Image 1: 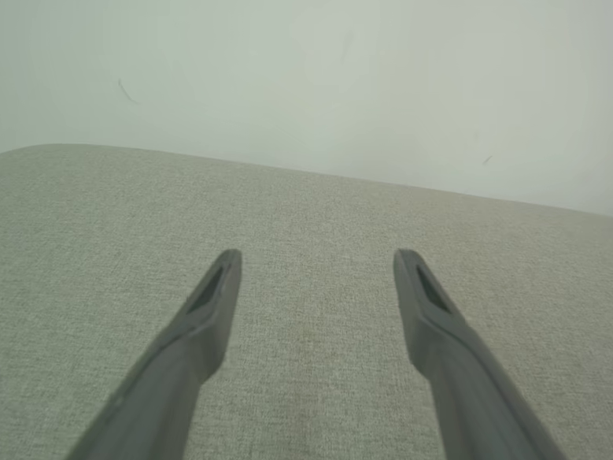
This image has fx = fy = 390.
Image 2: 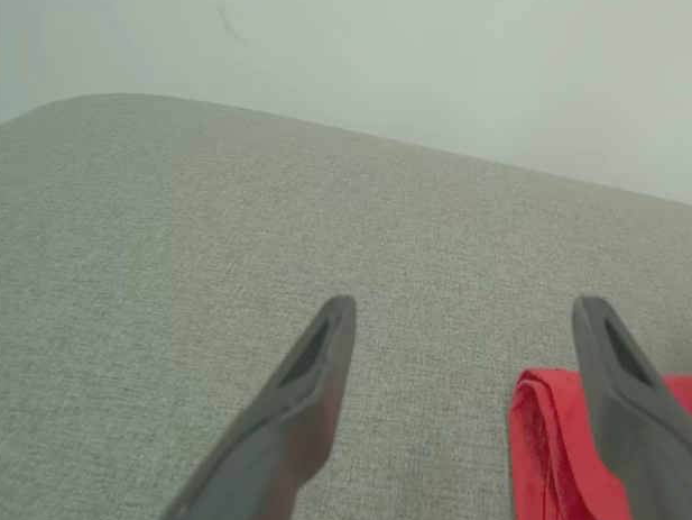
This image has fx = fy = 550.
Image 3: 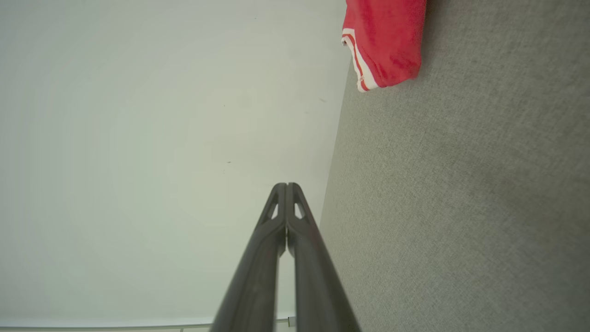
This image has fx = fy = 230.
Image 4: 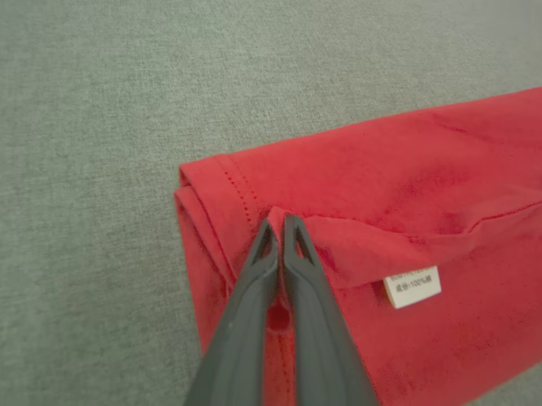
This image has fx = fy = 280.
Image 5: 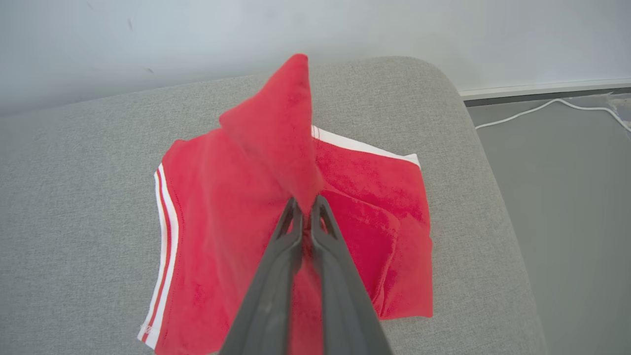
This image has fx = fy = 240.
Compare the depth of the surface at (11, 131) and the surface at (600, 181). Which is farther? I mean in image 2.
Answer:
surface at (600, 181)
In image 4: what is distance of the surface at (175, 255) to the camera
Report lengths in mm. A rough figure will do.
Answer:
99
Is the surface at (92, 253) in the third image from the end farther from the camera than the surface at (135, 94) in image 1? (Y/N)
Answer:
Y
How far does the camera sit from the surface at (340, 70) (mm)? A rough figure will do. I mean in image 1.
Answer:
522
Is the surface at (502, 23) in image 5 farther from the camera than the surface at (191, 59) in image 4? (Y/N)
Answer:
Y
